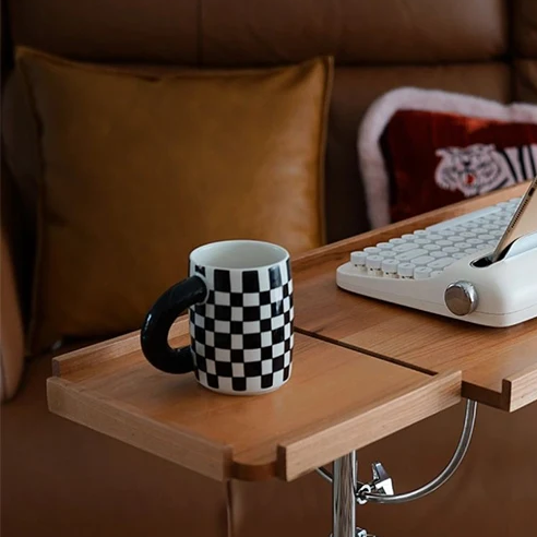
Q1. which of the white keyboard at column 522, row 269 and the leather pillow at column 164, row 178 does the camera see from farther away
Reply in plain English.
A1. From the camera's viewpoint, the farther of the white keyboard at column 522, row 269 and the leather pillow at column 164, row 178 is the leather pillow.

Q2. What is the direct line distance between the leather pillow at column 164, row 178 and the pink trim pillow at column 515, row 154 in metres? Reply in plain English.
A2. The straight-line distance between the leather pillow at column 164, row 178 and the pink trim pillow at column 515, row 154 is 0.43 meters.

Q3. How far is the pink trim pillow at column 515, row 154 from me, looking through this camera in metres? Reply in plain English.
A3. In camera coordinates, the pink trim pillow at column 515, row 154 has a depth of 2.51 meters.

